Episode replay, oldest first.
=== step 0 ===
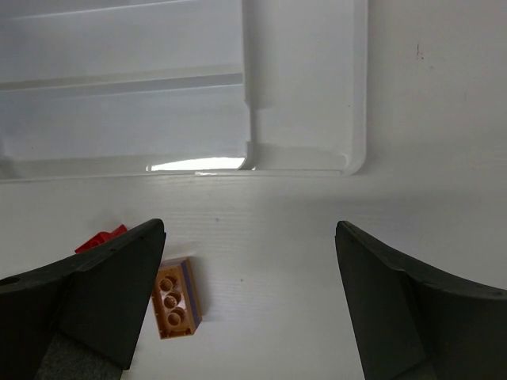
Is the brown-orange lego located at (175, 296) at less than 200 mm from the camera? no
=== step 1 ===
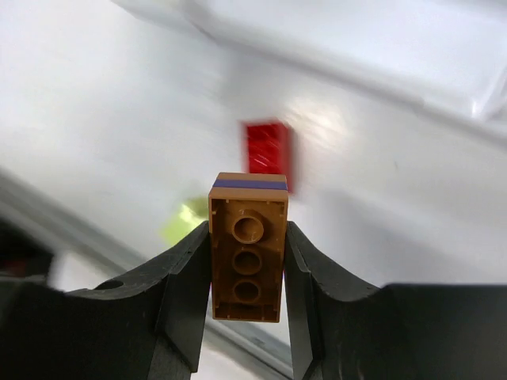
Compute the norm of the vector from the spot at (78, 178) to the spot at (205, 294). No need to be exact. ~329 mm
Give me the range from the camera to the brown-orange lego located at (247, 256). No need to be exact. ~133 mm
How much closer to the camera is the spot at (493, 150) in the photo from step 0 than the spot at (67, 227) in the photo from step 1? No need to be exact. 124 mm
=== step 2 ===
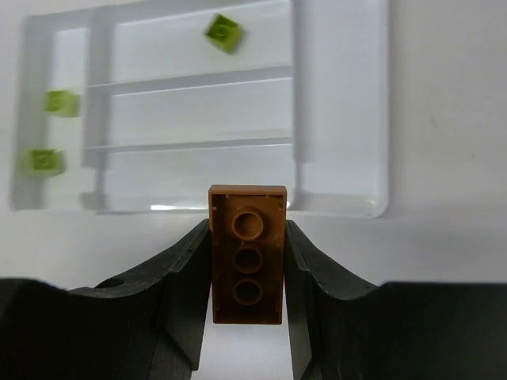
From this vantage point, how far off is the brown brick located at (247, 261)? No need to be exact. ~134 mm
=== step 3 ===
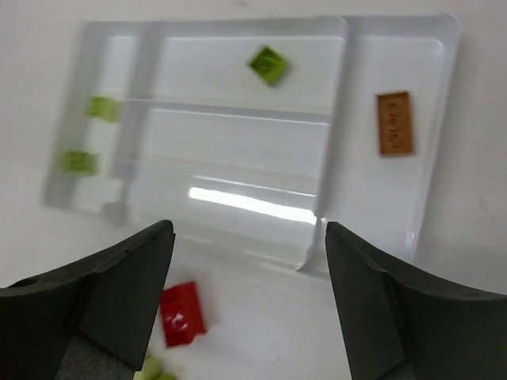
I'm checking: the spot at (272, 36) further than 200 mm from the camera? yes
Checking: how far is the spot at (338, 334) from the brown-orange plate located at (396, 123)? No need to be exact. ~222 mm
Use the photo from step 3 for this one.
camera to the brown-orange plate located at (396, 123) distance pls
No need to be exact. ~311 mm
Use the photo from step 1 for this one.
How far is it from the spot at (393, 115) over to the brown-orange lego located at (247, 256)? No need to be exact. ~188 mm
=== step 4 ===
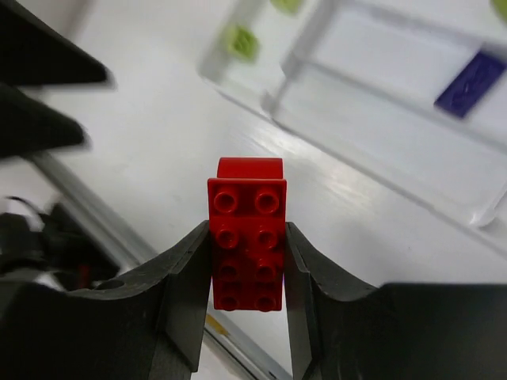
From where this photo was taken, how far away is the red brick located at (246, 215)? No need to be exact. ~129 mm
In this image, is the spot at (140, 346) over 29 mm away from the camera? yes
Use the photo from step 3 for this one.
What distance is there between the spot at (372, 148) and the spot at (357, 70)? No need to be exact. ~89 mm
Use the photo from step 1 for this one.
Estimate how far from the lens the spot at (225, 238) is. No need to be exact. ~131 mm
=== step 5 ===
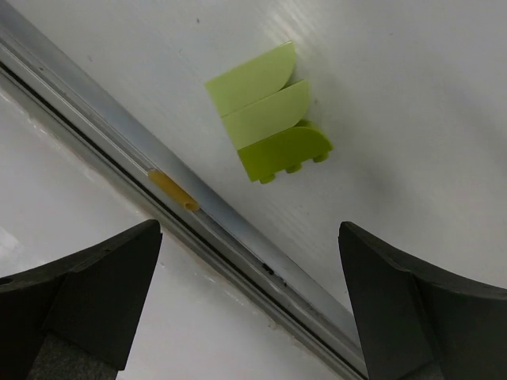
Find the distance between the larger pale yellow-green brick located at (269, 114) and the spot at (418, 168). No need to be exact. ~101 mm
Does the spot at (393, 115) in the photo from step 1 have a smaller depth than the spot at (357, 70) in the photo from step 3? yes
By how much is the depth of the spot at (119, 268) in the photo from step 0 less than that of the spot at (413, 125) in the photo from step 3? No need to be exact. 208 mm
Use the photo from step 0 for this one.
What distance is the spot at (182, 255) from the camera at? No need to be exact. ~301 mm
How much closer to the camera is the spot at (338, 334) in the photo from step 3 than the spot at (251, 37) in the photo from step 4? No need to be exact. 94 mm
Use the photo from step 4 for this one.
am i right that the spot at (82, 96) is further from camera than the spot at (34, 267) yes
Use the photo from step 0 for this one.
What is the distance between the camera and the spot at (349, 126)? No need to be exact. ~274 mm
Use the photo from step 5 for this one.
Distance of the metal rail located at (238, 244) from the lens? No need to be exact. ~223 mm
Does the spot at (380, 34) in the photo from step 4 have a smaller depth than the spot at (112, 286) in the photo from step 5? no
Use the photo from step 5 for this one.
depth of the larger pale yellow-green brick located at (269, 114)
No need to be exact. ~157 mm
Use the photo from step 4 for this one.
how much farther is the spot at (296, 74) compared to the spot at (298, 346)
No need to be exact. ~307 mm
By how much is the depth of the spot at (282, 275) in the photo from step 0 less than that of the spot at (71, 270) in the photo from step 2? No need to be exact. 124 mm
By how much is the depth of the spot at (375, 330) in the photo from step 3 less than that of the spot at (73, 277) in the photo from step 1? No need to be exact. 301 mm
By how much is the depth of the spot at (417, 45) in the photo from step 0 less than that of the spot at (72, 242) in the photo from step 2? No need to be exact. 155 mm
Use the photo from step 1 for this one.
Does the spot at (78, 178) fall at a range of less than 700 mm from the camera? yes
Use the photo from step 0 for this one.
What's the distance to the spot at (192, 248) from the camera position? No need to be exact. ~299 mm
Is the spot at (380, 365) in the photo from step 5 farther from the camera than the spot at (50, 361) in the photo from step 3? yes
